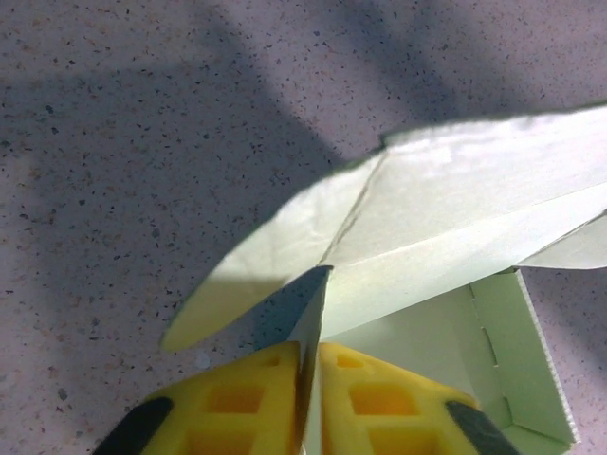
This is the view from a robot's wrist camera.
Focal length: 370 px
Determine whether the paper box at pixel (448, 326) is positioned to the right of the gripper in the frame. yep
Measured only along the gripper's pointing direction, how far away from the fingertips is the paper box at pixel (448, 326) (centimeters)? It's 11.5 cm.
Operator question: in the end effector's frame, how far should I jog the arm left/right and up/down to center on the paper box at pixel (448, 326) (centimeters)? Shift 8.9 cm right and 9.1 cm down.
